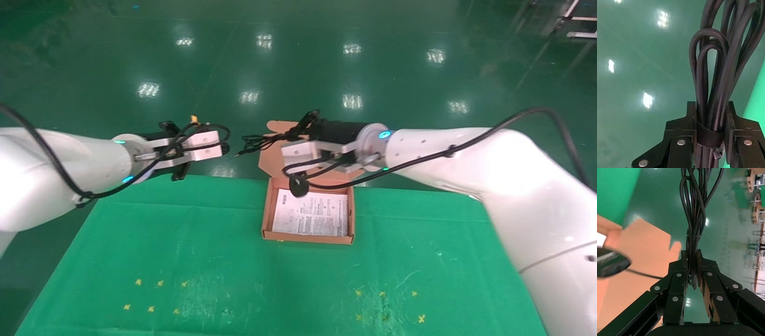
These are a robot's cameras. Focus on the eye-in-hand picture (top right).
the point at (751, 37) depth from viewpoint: 14.3 cm
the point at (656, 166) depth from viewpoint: 10.5 cm
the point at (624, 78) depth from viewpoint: 79.5 cm
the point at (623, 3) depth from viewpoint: 72.8 cm
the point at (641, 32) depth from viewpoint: 67.8 cm
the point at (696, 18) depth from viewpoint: 51.4 cm
